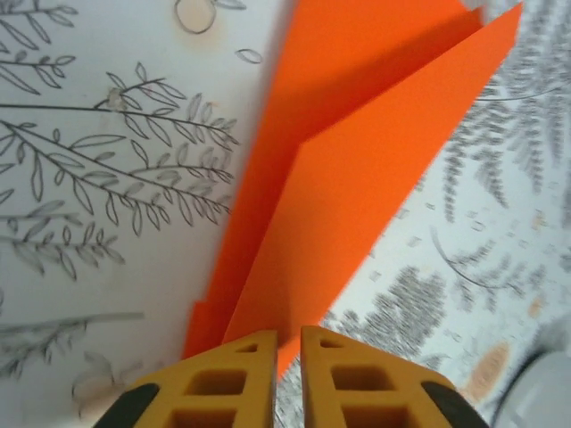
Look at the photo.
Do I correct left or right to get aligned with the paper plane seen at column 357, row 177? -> right
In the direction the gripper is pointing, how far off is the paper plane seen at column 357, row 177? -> 0.018 m
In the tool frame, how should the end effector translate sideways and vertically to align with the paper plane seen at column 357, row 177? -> right: 0.018 m, then up: 0.041 m
